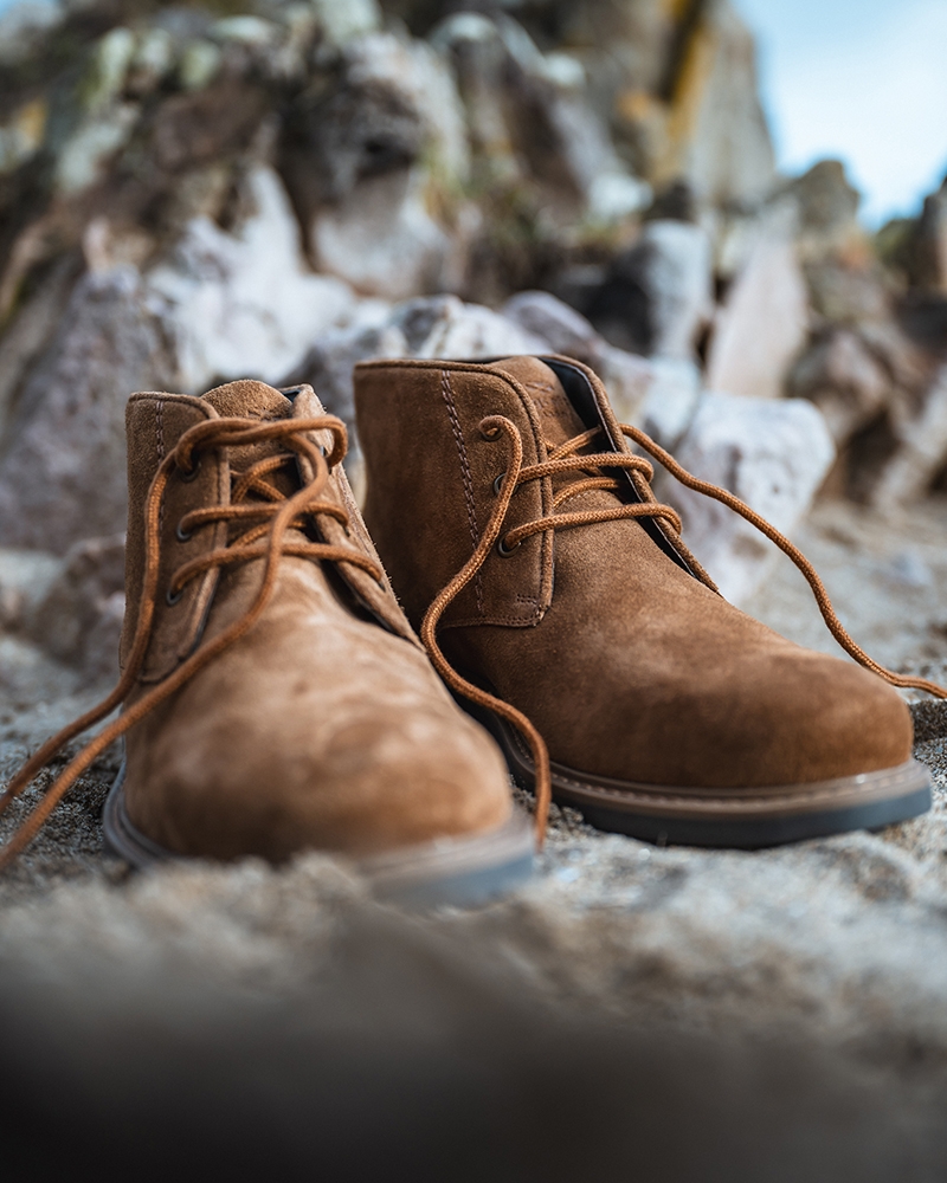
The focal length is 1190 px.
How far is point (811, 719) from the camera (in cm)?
32.2
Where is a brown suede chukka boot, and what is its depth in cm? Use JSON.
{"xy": [612, 618], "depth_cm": 37.3}
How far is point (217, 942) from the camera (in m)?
0.251
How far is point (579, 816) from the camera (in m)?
0.350
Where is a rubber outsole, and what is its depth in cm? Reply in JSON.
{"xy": [727, 803], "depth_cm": 32.5}
